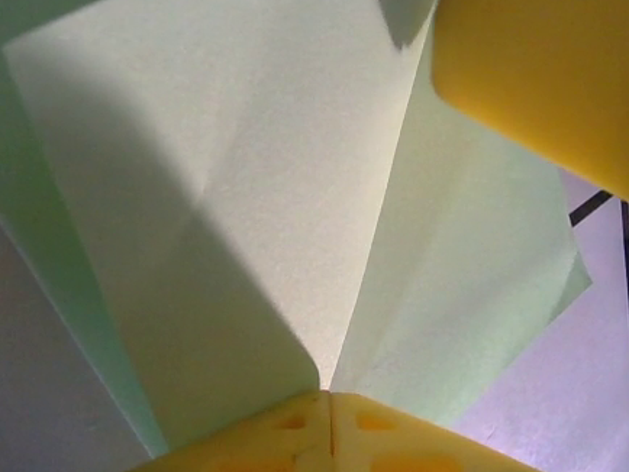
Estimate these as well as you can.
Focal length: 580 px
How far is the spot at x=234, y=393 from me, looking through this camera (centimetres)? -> 8.6 centimetres, roughly.
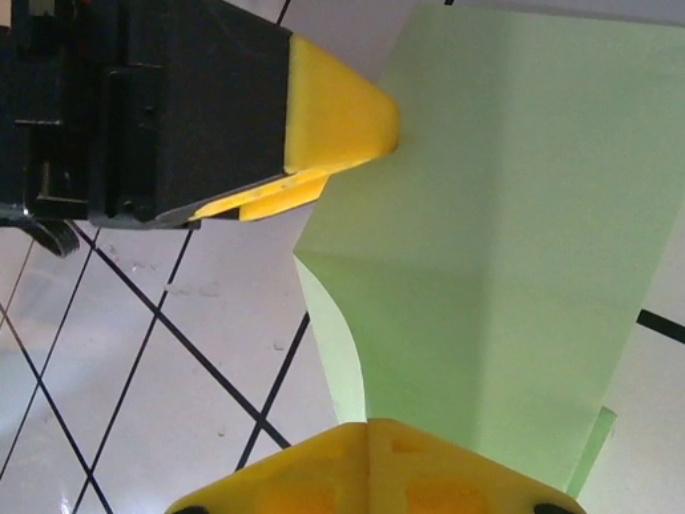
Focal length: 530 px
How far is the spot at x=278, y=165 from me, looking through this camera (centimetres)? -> 13.2 centimetres, roughly.
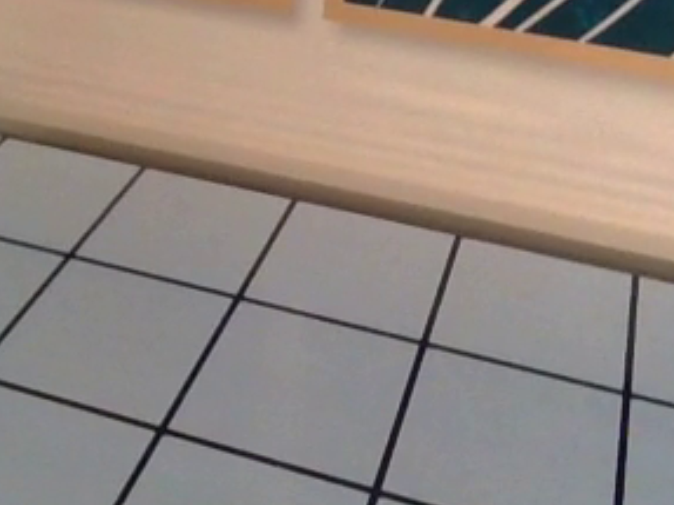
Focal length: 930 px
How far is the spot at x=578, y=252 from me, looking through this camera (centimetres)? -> 56.1 centimetres, roughly.
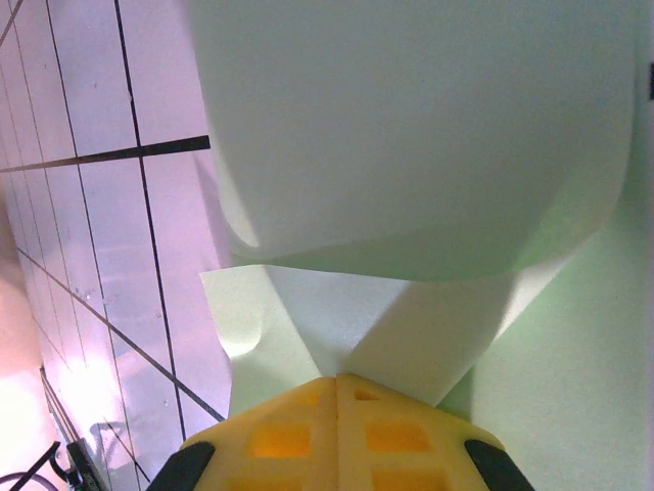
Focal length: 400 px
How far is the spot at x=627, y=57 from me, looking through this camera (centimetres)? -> 4.6 centimetres, roughly.
